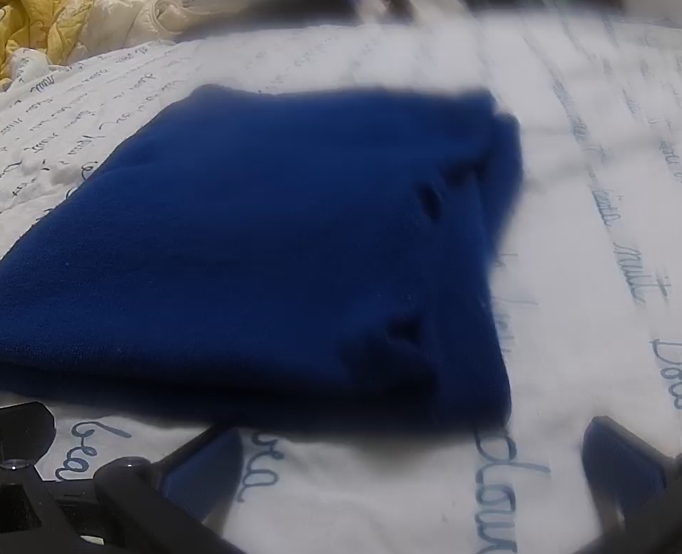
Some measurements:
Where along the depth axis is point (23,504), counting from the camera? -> About 0.069 meters
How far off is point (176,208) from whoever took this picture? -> About 0.231 meters
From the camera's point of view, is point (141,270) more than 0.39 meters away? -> No
